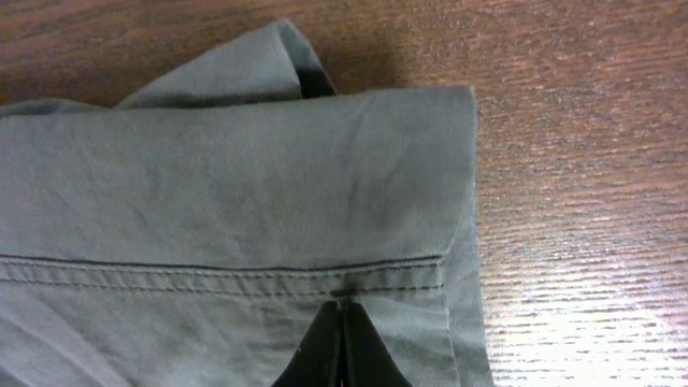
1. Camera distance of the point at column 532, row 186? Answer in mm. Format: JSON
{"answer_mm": 100}
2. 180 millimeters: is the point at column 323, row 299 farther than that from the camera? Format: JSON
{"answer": false}
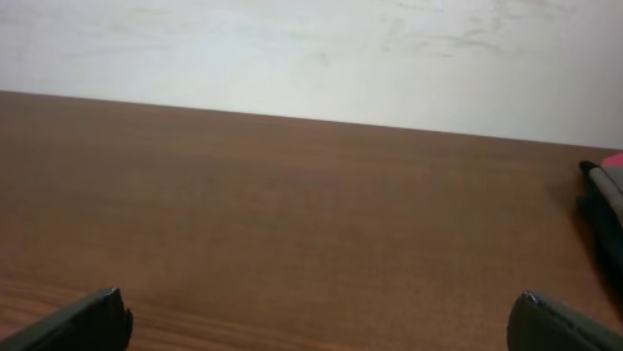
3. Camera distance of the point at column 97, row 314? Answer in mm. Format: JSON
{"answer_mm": 85}
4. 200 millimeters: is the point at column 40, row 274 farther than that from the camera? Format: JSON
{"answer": true}
